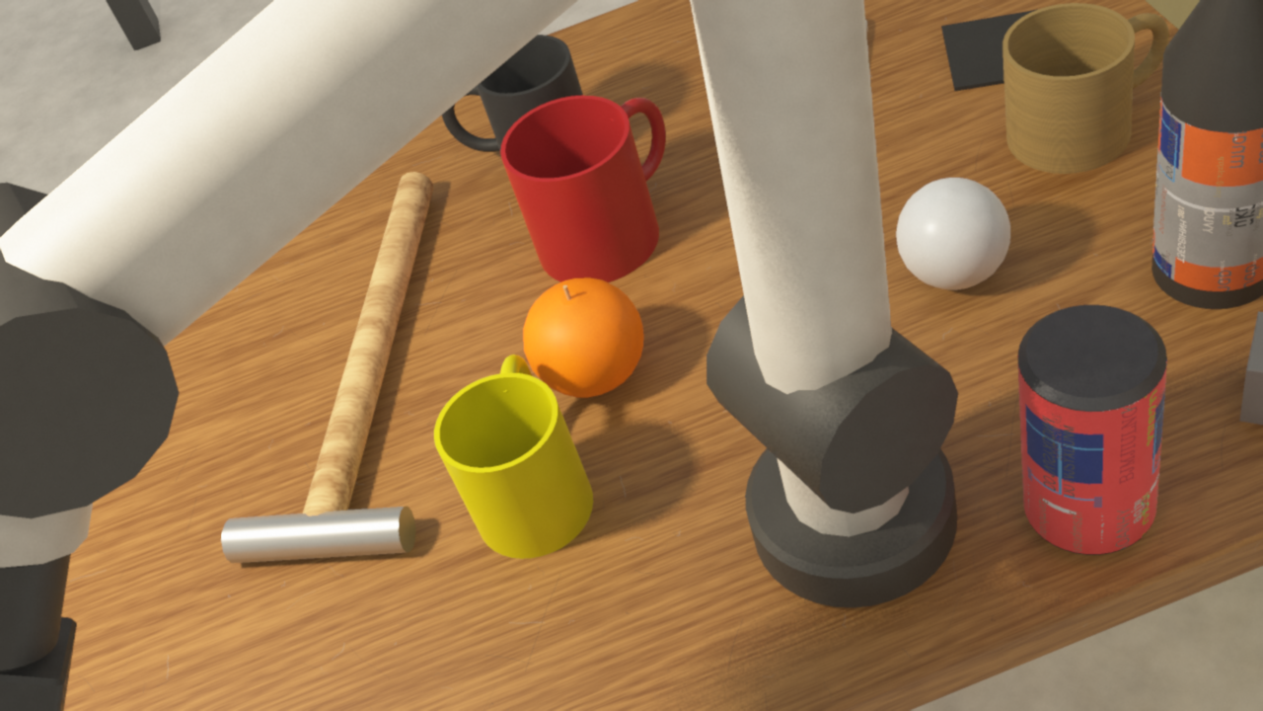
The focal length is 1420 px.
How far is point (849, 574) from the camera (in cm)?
71.1
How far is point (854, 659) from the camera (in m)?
0.715
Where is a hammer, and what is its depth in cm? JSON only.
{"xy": [350, 422], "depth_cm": 87.5}
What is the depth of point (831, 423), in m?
0.633
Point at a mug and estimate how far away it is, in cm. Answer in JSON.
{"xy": [1077, 105], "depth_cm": 87.5}
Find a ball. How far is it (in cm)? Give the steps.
Position in the image: (953, 233)
Endpoints: (896, 233), (1009, 233)
Span in pixels = 1009 - 896 = 113 px
True span ≈ 6.5 cm
Distance = focal length × true span / span in pixels = 1420 × 6.5 / 113 = 81.7 cm
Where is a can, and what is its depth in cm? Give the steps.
Position in the image: (1091, 427)
Endpoints: (1020, 429), (1161, 429)
Span in pixels = 1161 - 1020 = 141 px
True span ≈ 6.3 cm
Distance = focal length × true span / span in pixels = 1420 × 6.3 / 141 = 63.4 cm
